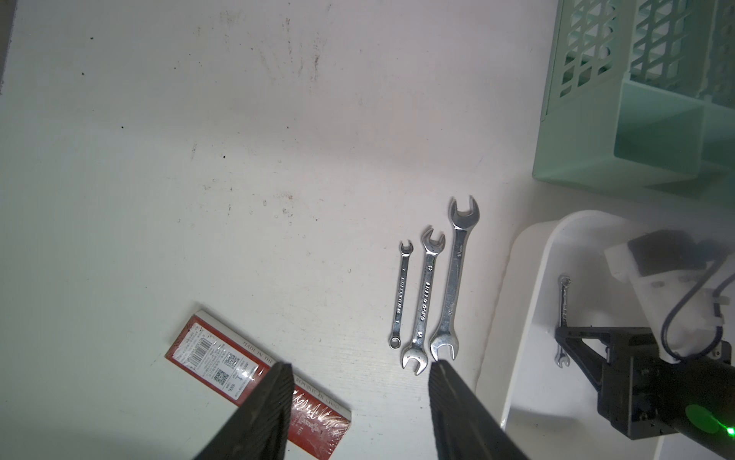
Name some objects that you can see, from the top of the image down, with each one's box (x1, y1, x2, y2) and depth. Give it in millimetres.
- silver wrench: [430, 196, 480, 361]; 295 mm
- silver wrench: [402, 227, 445, 375]; 288 mm
- silver wrench: [389, 240, 413, 349]; 287 mm
- red box: [165, 311, 351, 460]; 253 mm

